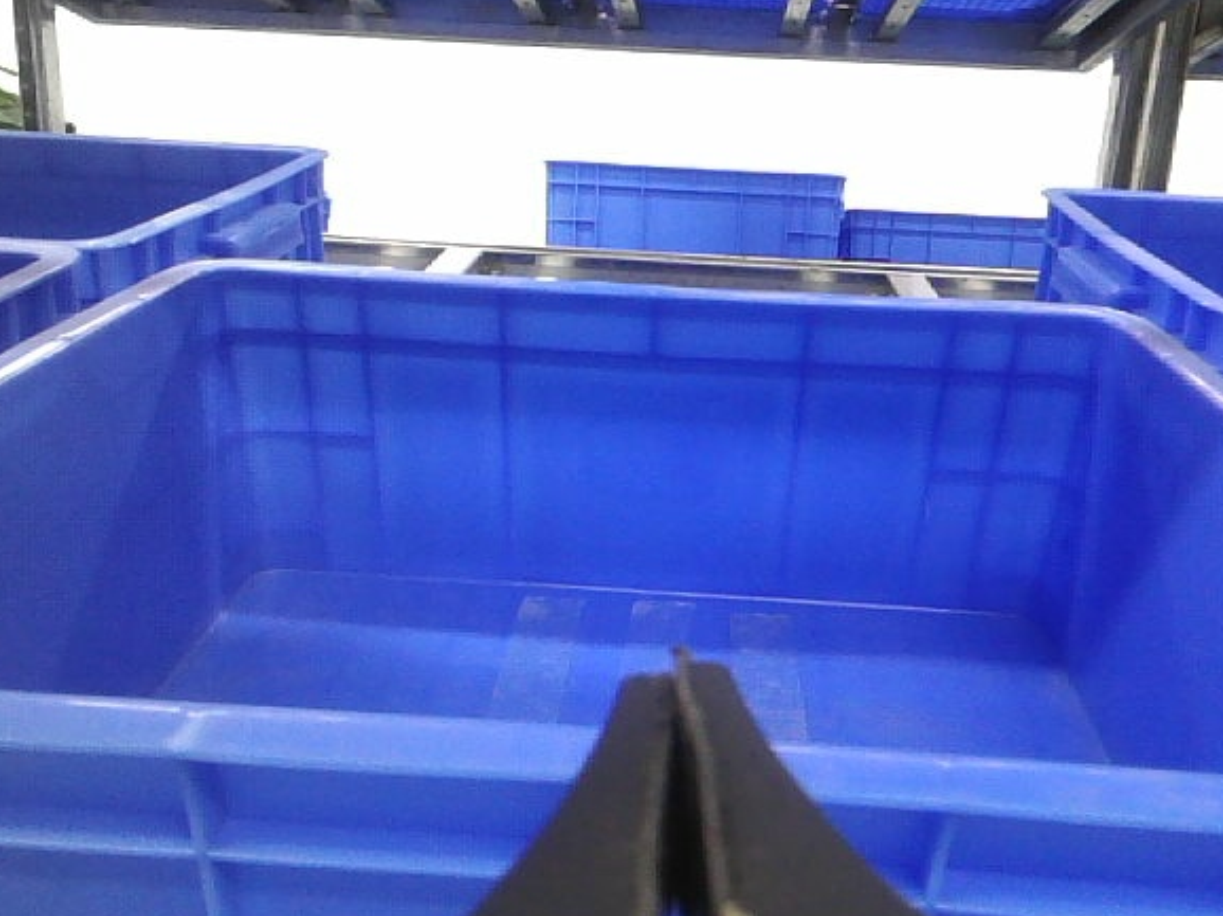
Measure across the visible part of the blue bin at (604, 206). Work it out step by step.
True size ≈ 41.5 cm
Edges: (549, 203), (840, 218)
Size in the image = √((840 − 549)² + (218 − 203)²) = 291 px
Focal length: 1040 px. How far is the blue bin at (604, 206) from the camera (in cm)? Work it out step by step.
Depth = focal length × true size ÷ size in the image = 1040 × 41.5 ÷ 291 = 148.3 cm
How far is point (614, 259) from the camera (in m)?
1.144
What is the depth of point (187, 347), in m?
0.457
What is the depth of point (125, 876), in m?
0.203
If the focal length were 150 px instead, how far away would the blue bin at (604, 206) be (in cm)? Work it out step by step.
Depth = focal length × true size ÷ size in the image = 150 × 41.5 ÷ 291 = 21.4 cm
